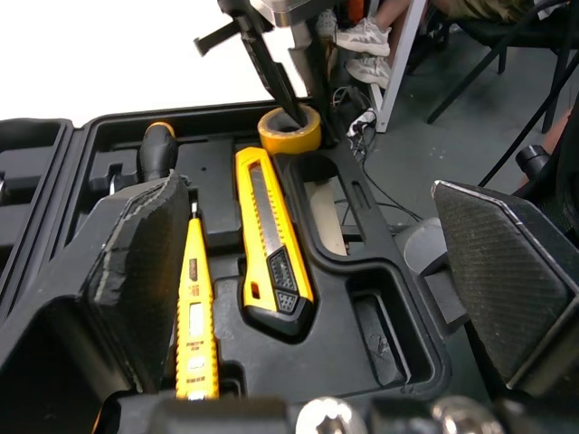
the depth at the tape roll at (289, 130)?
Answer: 268 millimetres
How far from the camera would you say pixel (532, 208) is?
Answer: 72 millimetres
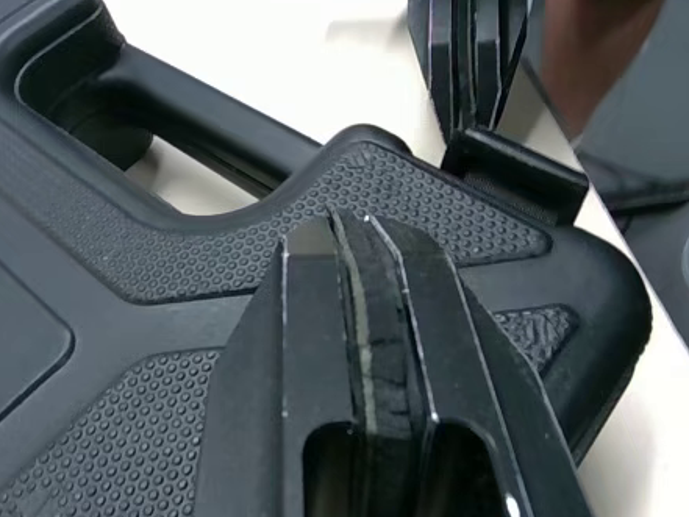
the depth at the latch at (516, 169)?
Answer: 143 millimetres
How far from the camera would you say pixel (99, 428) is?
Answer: 90 millimetres
